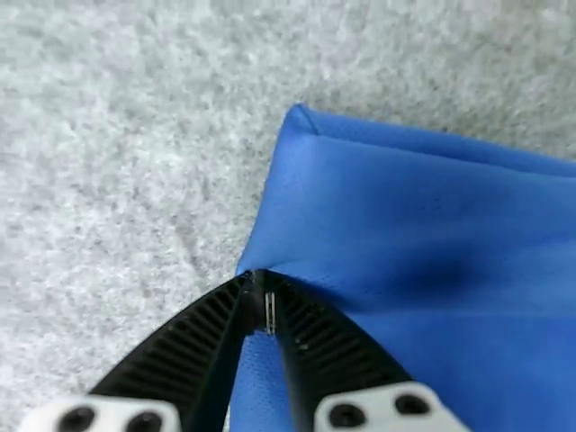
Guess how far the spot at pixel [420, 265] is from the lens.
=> 4.7 inches.
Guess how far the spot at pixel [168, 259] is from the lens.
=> 4.8 inches.
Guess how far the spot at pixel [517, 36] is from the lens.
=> 3.8 inches.
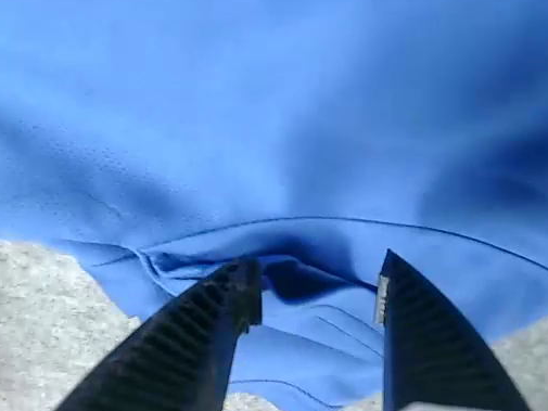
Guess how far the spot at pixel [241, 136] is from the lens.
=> 5.2 inches.
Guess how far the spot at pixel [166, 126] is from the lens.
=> 5.2 inches.
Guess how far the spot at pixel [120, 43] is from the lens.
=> 4.6 inches.
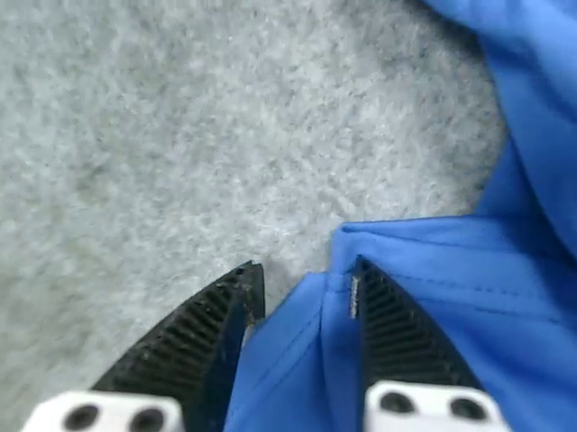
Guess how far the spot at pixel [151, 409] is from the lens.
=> 3.0 inches.
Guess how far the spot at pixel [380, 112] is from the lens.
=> 5.2 inches.
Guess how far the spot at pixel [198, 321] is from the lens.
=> 4.1 inches.
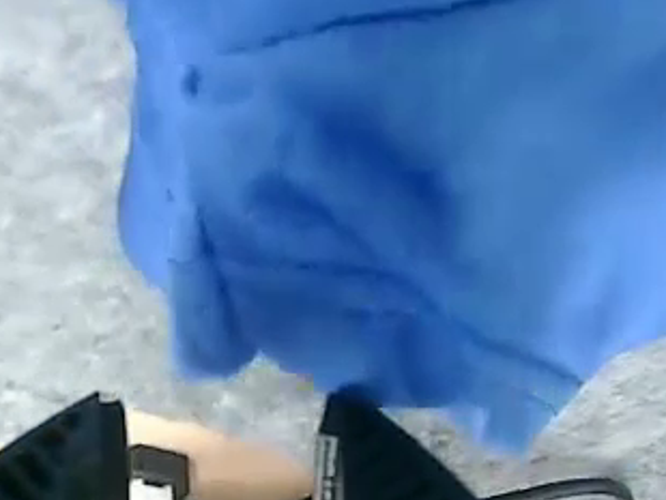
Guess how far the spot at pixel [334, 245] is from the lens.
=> 5.9 inches.
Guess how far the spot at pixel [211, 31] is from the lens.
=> 4.7 inches.
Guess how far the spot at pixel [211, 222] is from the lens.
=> 5.6 inches.
